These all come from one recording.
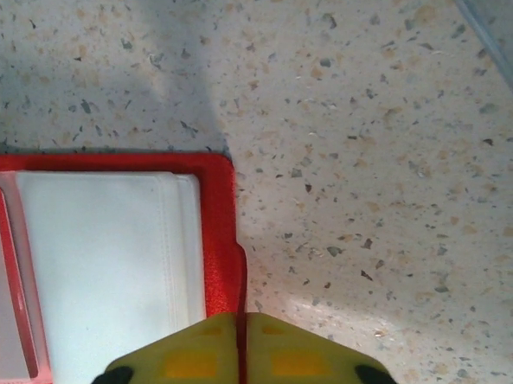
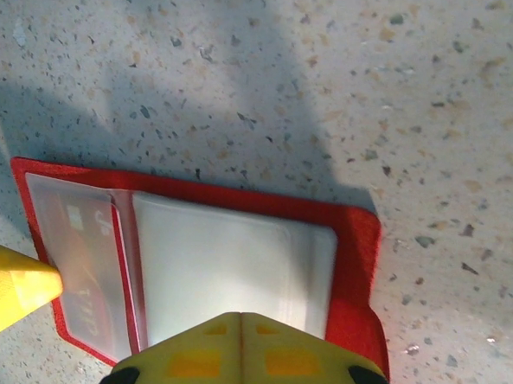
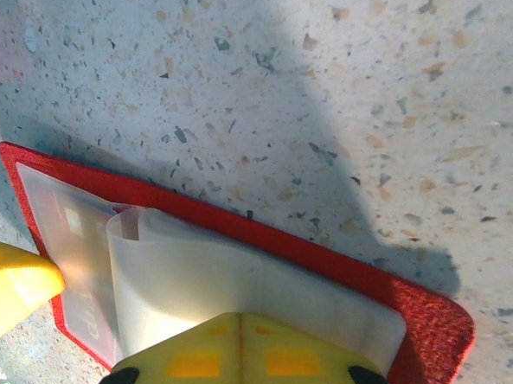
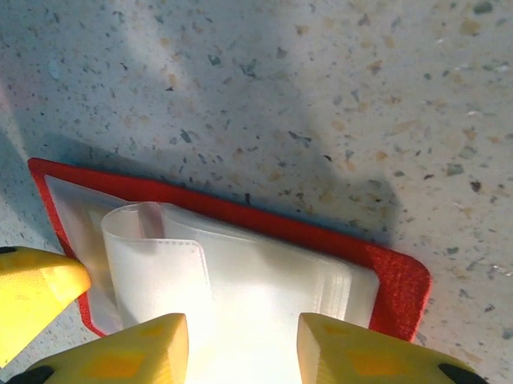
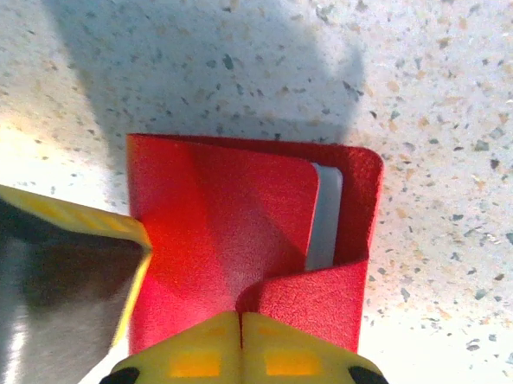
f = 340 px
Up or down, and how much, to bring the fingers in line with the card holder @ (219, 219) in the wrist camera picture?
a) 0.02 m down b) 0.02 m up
b) 0.02 m up
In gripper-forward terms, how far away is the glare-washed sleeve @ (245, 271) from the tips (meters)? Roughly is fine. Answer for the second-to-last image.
0.02 m
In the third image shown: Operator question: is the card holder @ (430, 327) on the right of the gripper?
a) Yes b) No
a) Yes
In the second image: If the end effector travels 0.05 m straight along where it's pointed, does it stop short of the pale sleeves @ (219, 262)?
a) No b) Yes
a) No
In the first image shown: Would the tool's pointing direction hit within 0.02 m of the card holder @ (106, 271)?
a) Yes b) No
b) No
